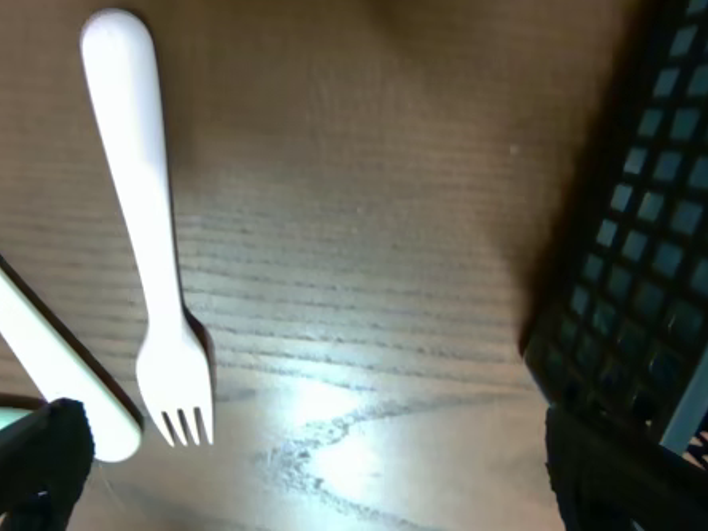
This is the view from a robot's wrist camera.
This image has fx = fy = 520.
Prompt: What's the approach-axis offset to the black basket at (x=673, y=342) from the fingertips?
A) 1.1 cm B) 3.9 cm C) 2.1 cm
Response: B

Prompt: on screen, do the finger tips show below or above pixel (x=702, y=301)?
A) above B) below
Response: B

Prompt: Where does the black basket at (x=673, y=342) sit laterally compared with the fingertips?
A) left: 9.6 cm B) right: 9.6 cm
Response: B

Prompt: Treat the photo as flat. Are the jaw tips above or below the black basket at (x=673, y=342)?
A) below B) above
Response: A

